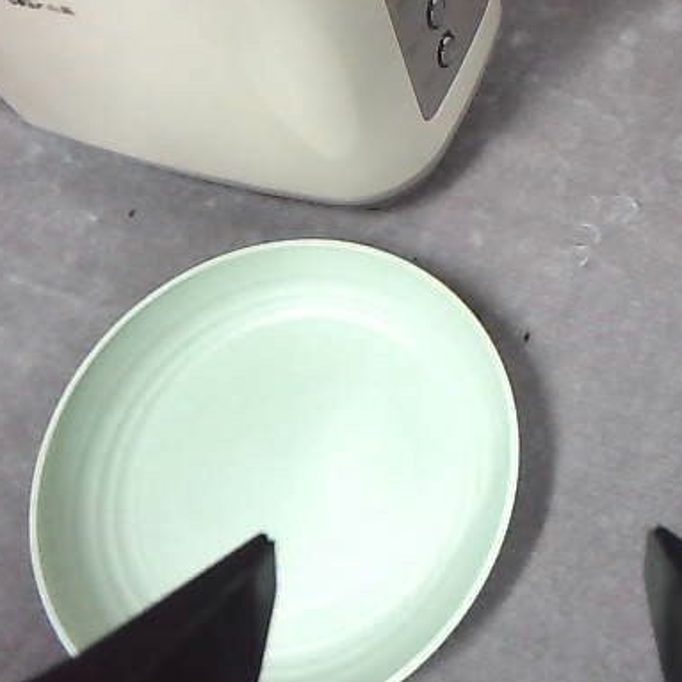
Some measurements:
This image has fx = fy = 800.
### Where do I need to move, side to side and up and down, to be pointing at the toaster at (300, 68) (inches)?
left by 2.3 inches, up by 2.6 inches

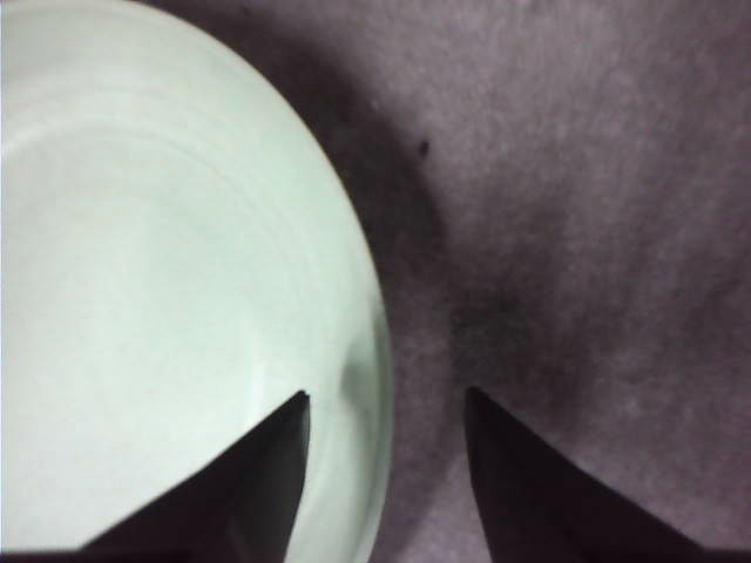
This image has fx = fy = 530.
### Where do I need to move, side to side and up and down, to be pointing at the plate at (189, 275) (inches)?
left by 2.2 inches, up by 0.7 inches

